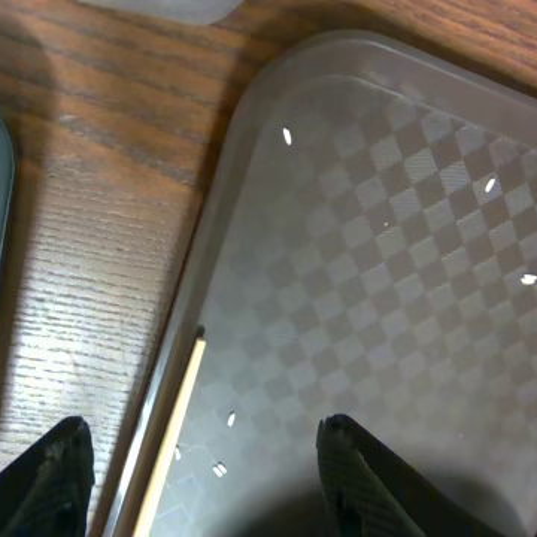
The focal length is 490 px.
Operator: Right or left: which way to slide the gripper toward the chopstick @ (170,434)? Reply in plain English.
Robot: The chopstick @ (170,434)? left.
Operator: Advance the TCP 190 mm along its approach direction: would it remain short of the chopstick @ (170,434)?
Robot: Nope
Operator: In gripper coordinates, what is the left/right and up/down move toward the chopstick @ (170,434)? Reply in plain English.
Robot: It's 16 mm left and 95 mm down.
